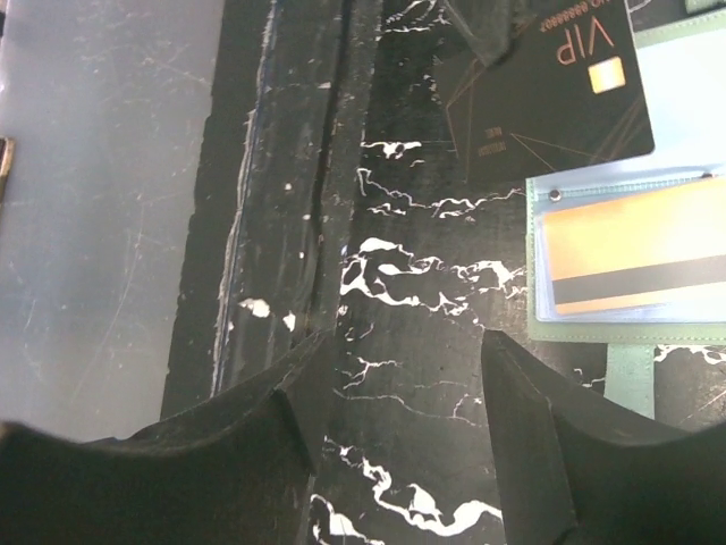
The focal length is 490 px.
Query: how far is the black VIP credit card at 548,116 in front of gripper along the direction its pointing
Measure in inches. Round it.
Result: 3 in
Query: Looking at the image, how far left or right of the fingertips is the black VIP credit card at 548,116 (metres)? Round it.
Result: 0.05 m to the right
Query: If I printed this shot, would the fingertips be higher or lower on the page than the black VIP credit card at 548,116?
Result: lower
